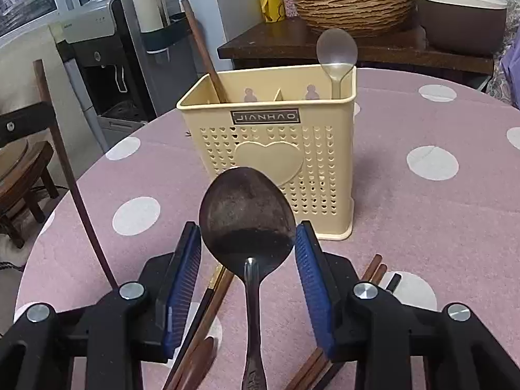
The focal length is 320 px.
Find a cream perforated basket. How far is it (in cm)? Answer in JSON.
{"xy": [298, 140], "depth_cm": 24.2}
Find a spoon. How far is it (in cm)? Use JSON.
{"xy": [335, 46], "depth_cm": 25.2}
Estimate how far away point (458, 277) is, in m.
0.226
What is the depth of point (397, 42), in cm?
72.6
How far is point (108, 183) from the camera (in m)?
0.464
